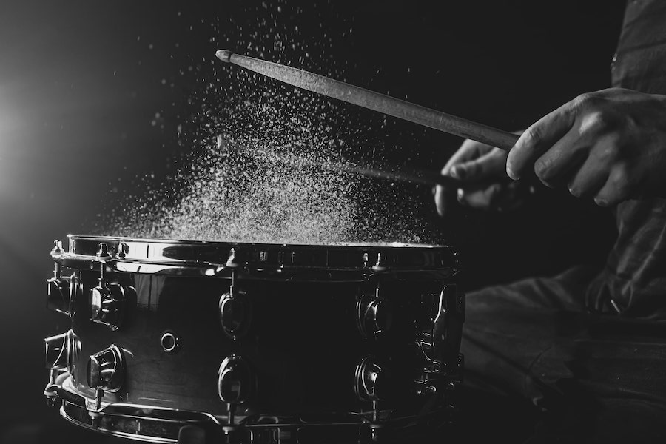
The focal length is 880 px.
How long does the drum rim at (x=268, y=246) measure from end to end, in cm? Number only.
34.8

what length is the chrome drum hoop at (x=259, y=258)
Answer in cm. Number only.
35.7

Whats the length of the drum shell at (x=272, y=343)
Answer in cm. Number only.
33.0

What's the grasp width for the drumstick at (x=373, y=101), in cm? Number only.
1.6

